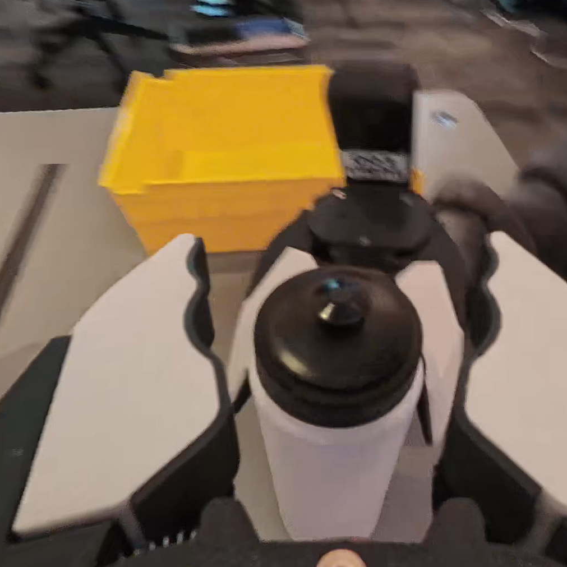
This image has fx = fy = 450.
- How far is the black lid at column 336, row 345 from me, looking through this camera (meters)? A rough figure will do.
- 0.16 meters.
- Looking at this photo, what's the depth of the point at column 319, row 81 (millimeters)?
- 540 millimeters.
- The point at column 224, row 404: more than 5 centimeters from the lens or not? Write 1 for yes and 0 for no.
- 1
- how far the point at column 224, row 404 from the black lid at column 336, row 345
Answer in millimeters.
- 86 millimeters.
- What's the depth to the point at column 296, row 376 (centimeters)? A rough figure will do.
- 15 centimeters.
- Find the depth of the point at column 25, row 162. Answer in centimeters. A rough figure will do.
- 61 centimeters.
